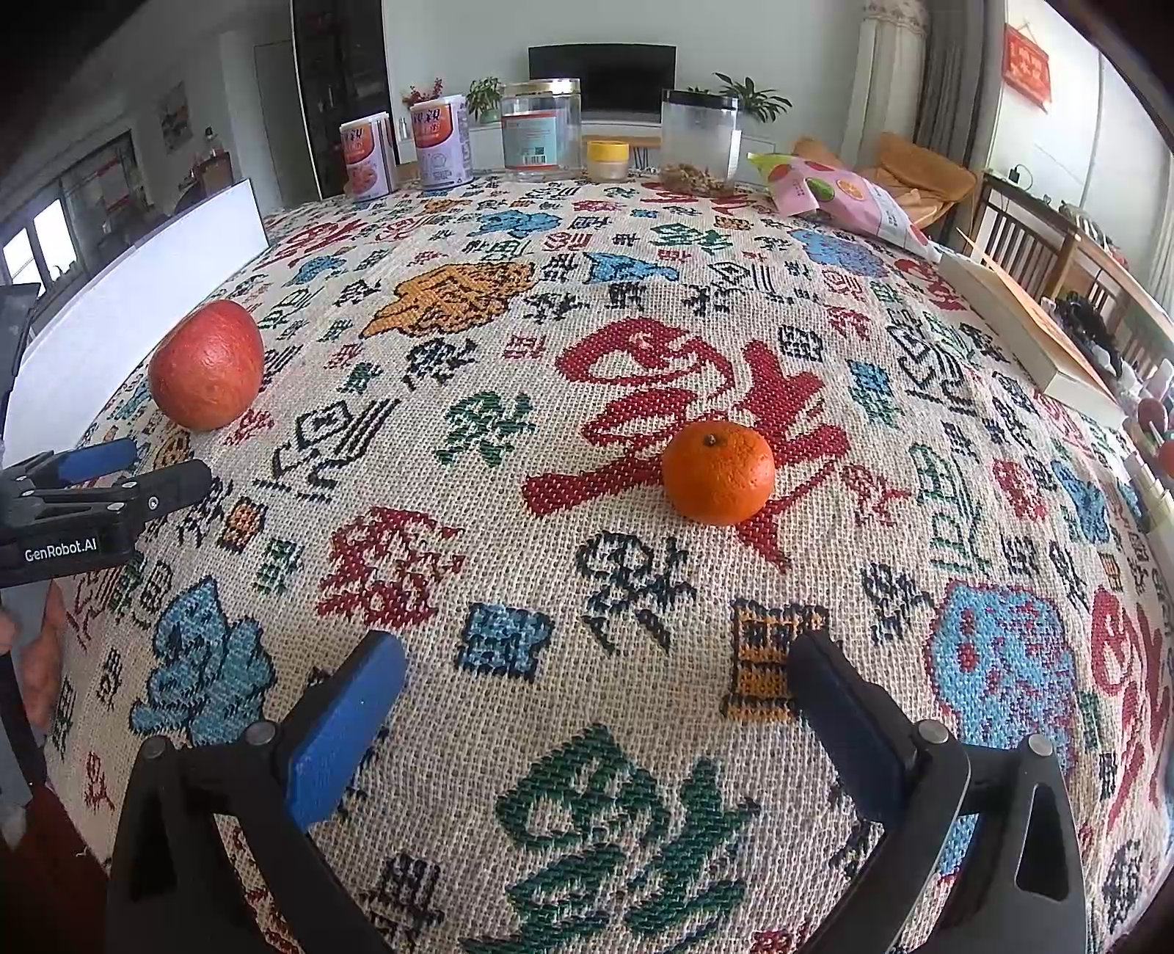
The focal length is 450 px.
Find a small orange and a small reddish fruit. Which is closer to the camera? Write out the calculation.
Small orange: at (719, 465), depth ≈ 12.1 cm
Small reddish fruit: at (226, 379), depth ≈ 15.1 cm
Compare the depths: 12.1 < 15.1
Answer: small orange
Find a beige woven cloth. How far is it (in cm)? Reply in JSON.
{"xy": [593, 766], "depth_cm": 9.4}
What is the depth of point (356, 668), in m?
0.084
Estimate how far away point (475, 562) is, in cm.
12.9
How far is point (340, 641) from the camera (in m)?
0.112
